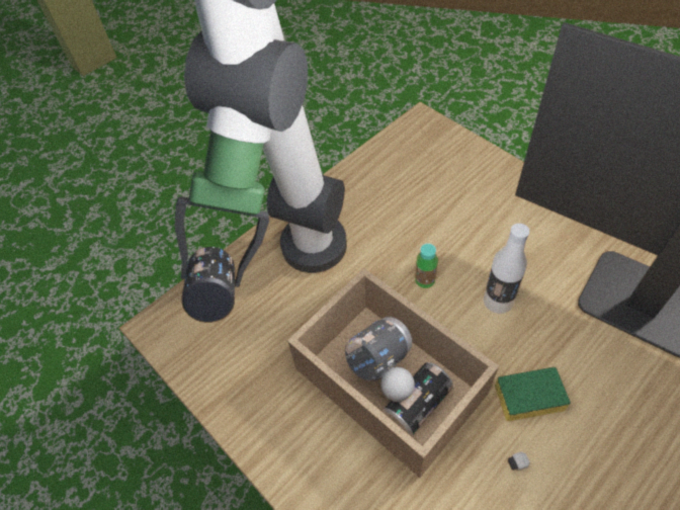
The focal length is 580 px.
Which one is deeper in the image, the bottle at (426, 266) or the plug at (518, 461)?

the bottle

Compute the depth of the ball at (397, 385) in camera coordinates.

95.1 cm

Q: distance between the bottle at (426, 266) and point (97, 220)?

167.2 cm

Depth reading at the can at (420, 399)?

98.3 cm

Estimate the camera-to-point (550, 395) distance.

100.2 cm

